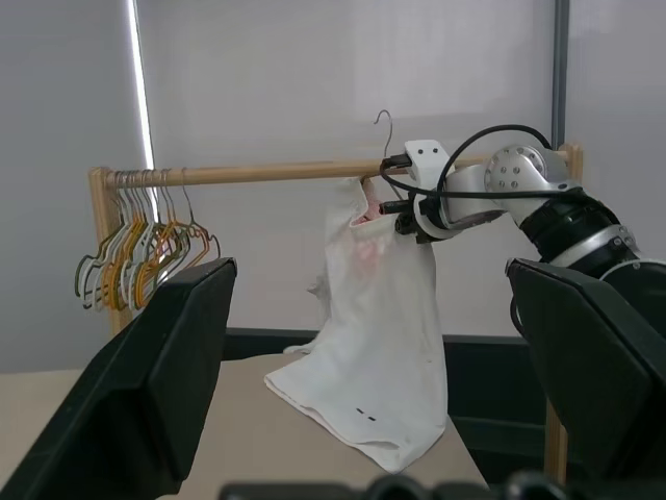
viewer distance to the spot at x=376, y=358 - 59.7 cm
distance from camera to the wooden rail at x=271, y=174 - 71.5 cm
